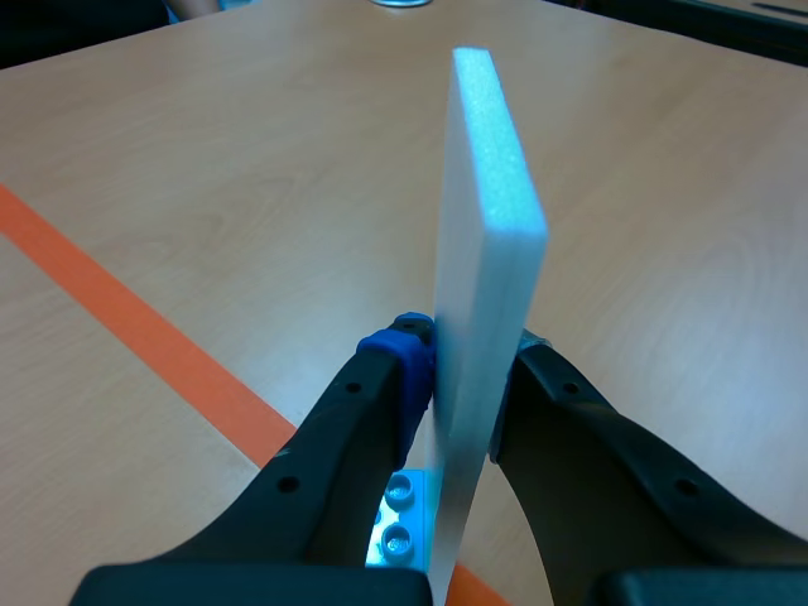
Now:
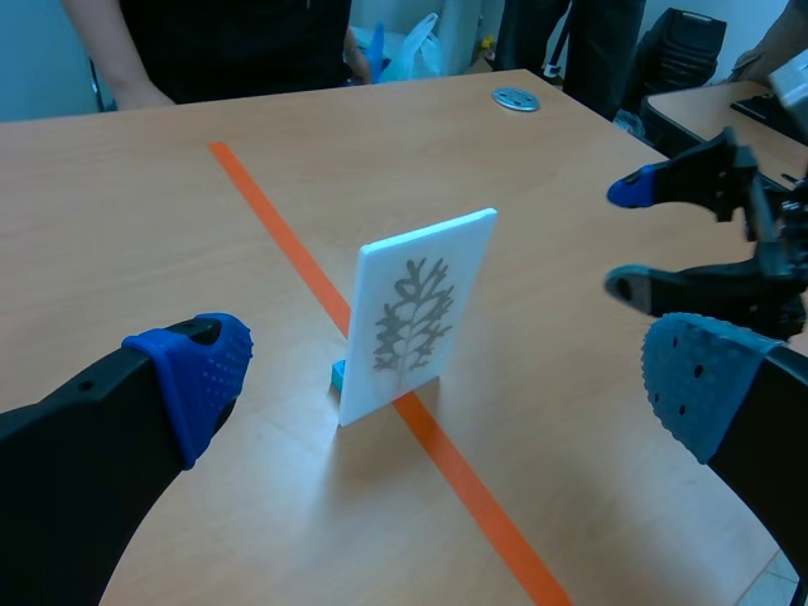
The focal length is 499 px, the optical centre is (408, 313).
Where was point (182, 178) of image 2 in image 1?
out of view
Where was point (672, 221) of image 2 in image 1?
[661, 89]
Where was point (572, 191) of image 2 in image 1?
[519, 84]
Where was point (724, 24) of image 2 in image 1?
out of view
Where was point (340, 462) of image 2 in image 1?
out of view
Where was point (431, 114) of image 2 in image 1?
[289, 34]
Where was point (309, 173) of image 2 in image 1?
[112, 156]
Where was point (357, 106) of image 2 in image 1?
[177, 47]
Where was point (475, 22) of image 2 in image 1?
out of view
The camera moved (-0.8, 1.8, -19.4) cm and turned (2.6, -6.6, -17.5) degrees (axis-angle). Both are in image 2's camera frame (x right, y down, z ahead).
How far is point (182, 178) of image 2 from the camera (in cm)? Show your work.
In image 1: out of view, so can't triangulate
Depth by eye ~ 48.2 cm
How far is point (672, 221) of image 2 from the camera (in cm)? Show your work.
In image 1: (661, 89)
Lens distortion: small
Without the rotation = (661, 89) rotated by (-2.6, 6.6, 17.5) degrees = (790, 199)
Shift in x = 790 - 672 = 118 px
Pixels from centre = 790 - 408 = 382 px
Depth = (focal length * move right - pixels from centre * move ahead) / shift = (499 * (-0.8) - 382 * (-19.4)) / 118 = (-399.2 - (-7410.8)) / 118 = 7011.6 / 118 = 59.4 cm
